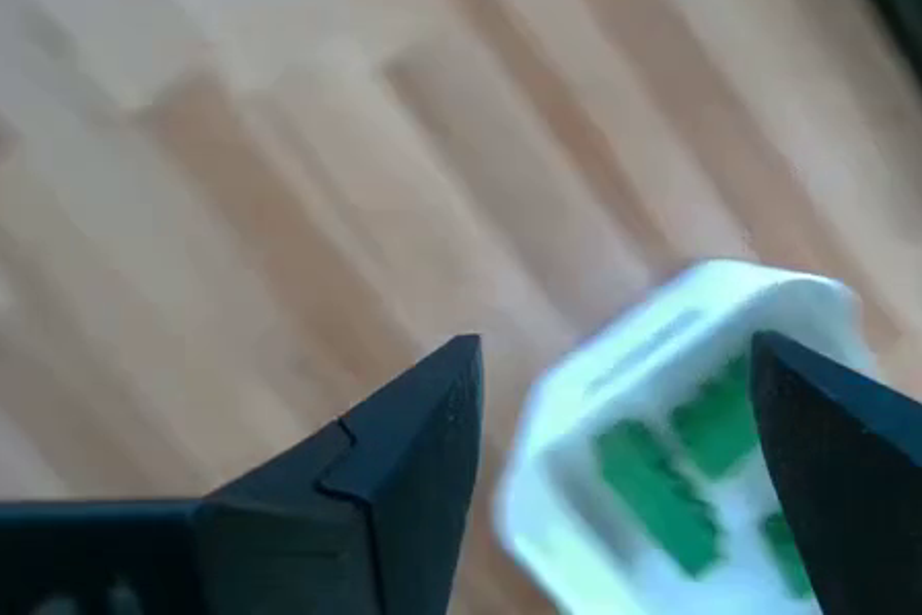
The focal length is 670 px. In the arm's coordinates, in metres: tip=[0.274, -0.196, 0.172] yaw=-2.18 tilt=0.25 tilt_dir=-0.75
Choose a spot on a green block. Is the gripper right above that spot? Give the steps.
Green block: pixel (655, 490)
Going straight down, the gripper lands at: (567, 241)
Offset right in the picture: about 0.035 m
Offset up in the picture: about -0.100 m
Picture right, in the arm's axes = (cos(yaw), sin(yaw)) = (cos(-2.18), sin(-2.18)) = (-0.572, -0.820)
Picture up, in the arm's axes = (-sin(yaw), cos(yaw)) = (0.820, -0.572)
Move = offset right * picture right + offset up * picture up = 0.035 * (-0.572, -0.820) + (-0.100) * (0.820, -0.572) = (-0.102, 0.029) m
New position = tip + move = (0.274, -0.196) + (-0.102, 0.029) = (0.172, -0.167) m
Length of the move = sqrt((-0.102)^2 + 0.029^2) = 0.106 m
Lined up (within 0.02 m)? 0.106 >= 0.02, so no
